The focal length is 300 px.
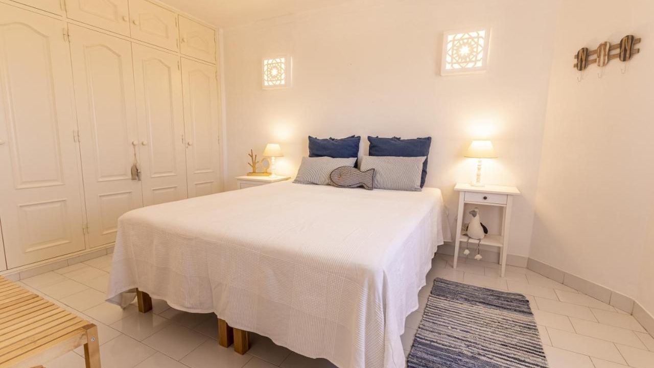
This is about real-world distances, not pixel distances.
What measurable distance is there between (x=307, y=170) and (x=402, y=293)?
197 centimetres

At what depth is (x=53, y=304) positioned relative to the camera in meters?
1.17

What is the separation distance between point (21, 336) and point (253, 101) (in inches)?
133

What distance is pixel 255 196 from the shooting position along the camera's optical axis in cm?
240

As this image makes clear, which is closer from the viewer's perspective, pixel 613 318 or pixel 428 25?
pixel 613 318

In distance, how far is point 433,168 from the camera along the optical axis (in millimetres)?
3029

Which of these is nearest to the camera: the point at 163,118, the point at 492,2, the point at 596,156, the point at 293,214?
the point at 293,214

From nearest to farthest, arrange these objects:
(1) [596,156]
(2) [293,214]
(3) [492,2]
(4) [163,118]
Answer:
(2) [293,214] → (1) [596,156] → (3) [492,2] → (4) [163,118]

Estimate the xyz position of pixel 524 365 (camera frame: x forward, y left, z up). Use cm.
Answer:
(149, -98, -90)

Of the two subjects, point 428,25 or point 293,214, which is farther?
point 428,25

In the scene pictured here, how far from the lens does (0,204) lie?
2.29 metres

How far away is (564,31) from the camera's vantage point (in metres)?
2.45

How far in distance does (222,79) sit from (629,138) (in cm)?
422

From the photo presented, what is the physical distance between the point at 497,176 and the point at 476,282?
102 centimetres

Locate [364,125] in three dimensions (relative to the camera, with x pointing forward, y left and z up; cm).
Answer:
(330, -41, 64)

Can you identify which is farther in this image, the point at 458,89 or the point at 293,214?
the point at 458,89

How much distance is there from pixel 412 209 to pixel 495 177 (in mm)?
1341

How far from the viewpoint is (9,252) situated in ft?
7.72

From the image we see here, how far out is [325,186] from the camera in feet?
9.59

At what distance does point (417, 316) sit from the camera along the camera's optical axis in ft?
6.39

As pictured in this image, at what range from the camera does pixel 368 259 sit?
1.14 meters

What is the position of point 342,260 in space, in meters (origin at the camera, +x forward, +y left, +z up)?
(1.17, -0.06, -0.30)

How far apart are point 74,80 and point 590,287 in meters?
4.53
